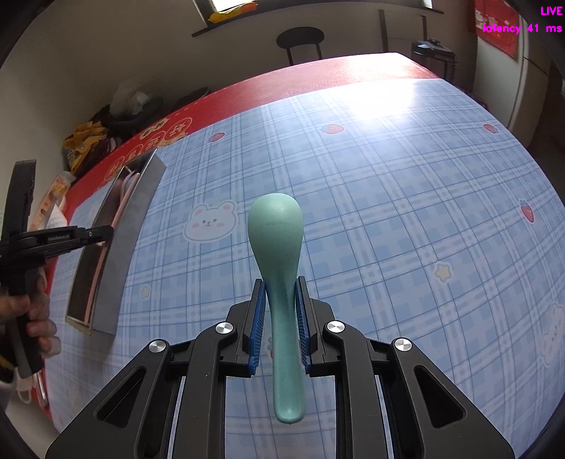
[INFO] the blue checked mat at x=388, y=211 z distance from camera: 6.9 inches
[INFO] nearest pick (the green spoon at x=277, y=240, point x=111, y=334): the green spoon at x=277, y=240
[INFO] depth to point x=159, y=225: 9.8 inches
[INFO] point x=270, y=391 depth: 5.1 inches
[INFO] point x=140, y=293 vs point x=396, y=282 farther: point x=140, y=293
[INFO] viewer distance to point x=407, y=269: 5.7 inches
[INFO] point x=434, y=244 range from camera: 5.8 inches
